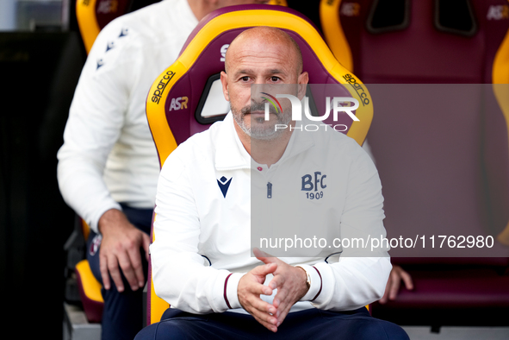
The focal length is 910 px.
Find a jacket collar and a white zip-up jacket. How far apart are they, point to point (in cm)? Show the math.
Jacket collar: pixel (241, 156), depth ~ 195.8 cm
White zip-up jacket: pixel (227, 218), depth ~ 192.3 cm
Offset across the image ~ 13.4 cm
Depth offset = 195.8 - 192.3 = 3.5 cm
Straight-line distance = sqrt(offset across the image**2 + depth offset**2) = sqrt(13.4**2 + 3.5**2) = 13.8 cm
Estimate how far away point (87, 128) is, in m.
2.38
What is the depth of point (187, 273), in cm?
181.2
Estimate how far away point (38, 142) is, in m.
2.77
